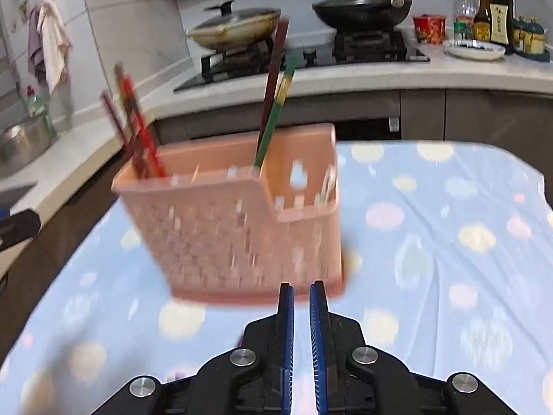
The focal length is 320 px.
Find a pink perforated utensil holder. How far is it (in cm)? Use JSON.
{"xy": [227, 231], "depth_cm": 25.0}
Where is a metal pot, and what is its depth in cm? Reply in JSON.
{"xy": [363, 11], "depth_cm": 77.8}
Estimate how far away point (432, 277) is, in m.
0.297
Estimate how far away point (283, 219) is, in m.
0.240
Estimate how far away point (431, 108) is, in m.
0.741
